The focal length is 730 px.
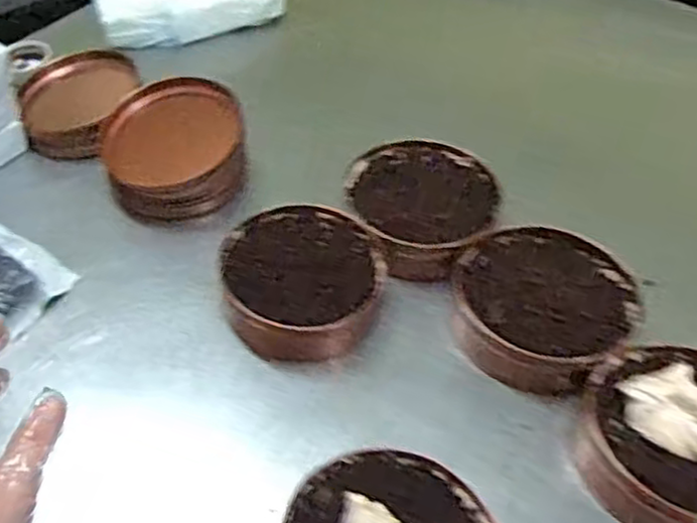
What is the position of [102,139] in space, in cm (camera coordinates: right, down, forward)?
(-27.1, -13.4, 77.5)

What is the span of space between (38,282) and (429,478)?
1.297ft

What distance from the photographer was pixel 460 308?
682 millimetres

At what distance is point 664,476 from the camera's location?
57.9cm

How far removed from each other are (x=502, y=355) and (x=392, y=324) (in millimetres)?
96

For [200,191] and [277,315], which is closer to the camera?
[277,315]

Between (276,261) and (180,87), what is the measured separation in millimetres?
232

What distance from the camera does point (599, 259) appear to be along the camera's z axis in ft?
2.327

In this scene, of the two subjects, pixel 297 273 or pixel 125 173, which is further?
pixel 125 173

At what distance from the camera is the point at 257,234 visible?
69.2 cm

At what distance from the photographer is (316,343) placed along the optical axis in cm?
66.4

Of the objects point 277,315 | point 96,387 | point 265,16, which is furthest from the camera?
point 265,16

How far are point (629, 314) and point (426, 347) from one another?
169mm

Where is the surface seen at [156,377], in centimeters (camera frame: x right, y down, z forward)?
(-16.8, 10.2, 61.9)

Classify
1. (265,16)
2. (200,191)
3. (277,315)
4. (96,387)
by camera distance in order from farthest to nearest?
(265,16)
(200,191)
(277,315)
(96,387)

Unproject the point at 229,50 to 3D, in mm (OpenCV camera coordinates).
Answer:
(-164, -284, 983)

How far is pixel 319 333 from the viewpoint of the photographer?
668mm

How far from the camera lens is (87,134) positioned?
0.775 metres

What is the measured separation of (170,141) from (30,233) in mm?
176

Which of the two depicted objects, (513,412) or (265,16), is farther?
(265,16)

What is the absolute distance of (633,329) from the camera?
2.156ft

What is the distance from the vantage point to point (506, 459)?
62.6 cm

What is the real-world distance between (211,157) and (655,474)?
47.8 cm
